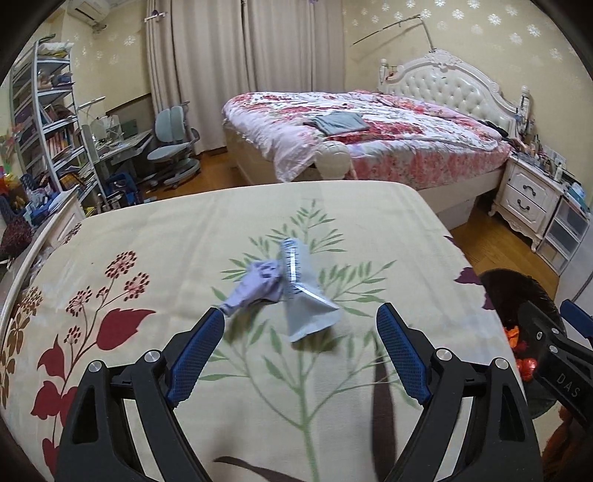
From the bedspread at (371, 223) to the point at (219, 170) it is 7 feet.
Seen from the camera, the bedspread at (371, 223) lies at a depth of 1 foot.
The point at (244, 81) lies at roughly 7 feet from the camera.
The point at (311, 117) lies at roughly 2 feet from the camera.
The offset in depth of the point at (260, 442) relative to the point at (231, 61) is -6 feet.
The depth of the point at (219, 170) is 7 feet.
